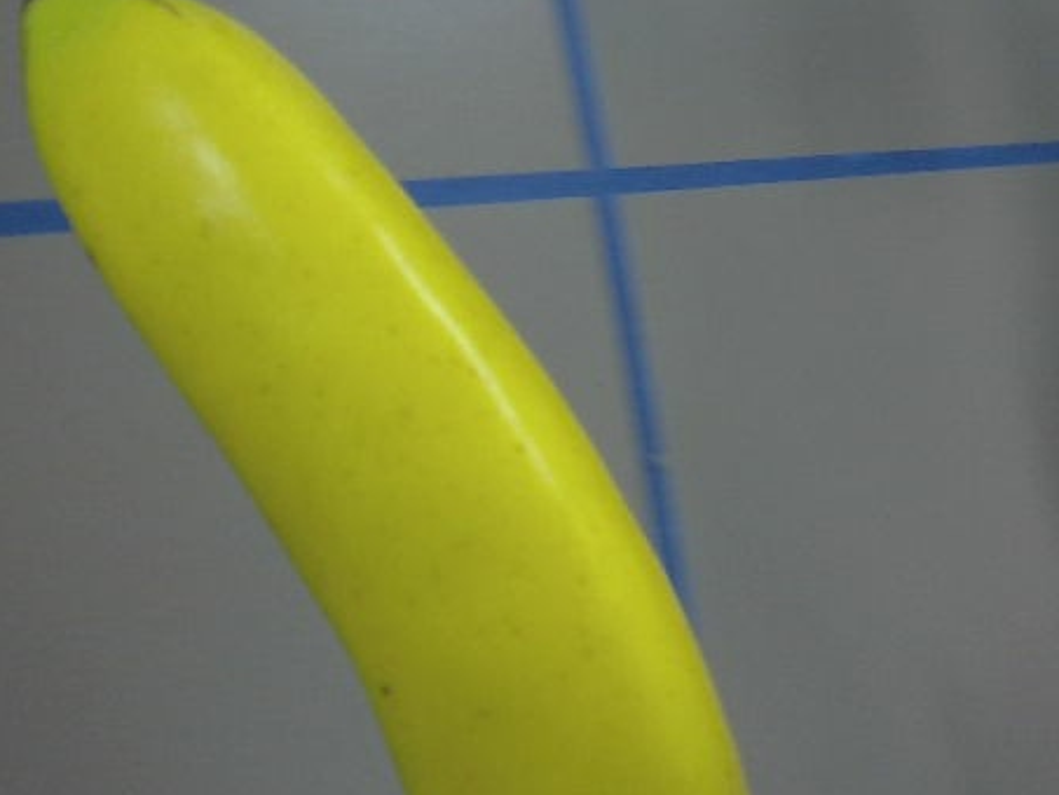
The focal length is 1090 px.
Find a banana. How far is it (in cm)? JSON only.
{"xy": [446, 507], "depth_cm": 11.7}
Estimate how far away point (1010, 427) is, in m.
0.476
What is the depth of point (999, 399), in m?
0.476
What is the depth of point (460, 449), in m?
0.119
